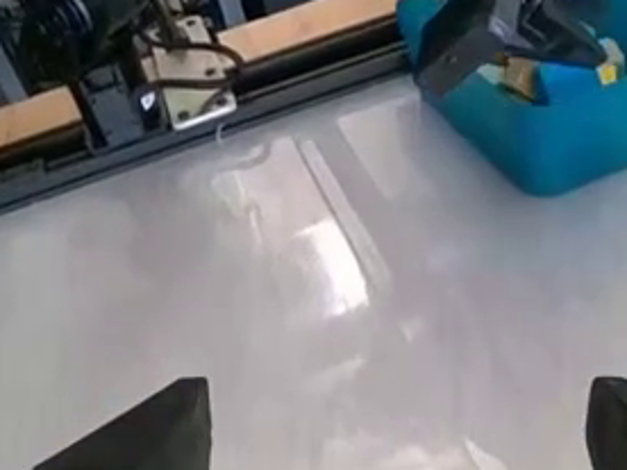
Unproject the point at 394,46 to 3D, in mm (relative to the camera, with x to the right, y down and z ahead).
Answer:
(63, -145, 587)

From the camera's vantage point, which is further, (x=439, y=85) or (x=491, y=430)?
(x=439, y=85)

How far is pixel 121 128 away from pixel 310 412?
0.29 metres

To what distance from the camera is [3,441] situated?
385 millimetres

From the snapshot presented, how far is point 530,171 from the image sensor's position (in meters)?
0.42

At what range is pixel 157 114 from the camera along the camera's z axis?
1.862 feet

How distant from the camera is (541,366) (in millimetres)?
345

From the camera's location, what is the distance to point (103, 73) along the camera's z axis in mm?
529

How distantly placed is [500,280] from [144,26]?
317mm

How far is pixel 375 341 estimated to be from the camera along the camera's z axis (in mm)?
381

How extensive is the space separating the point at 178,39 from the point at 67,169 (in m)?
0.14

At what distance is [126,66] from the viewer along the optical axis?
538 mm

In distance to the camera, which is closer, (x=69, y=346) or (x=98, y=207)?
(x=69, y=346)

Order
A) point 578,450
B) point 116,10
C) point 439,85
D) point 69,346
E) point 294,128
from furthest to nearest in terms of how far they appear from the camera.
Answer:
point 294,128 → point 116,10 → point 69,346 → point 439,85 → point 578,450

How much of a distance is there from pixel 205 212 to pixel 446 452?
25.3cm

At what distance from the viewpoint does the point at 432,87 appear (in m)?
0.36

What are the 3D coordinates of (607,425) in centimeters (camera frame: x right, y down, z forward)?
(3.9, 2.6, 9.7)

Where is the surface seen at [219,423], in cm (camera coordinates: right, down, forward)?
(-4.7, 9.4, 36.3)

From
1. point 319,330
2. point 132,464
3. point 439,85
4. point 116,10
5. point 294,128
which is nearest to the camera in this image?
point 132,464

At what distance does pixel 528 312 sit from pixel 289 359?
12.5 centimetres

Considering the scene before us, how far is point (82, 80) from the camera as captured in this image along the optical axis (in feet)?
1.72

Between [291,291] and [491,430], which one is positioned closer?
[491,430]

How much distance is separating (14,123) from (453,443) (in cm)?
48.9
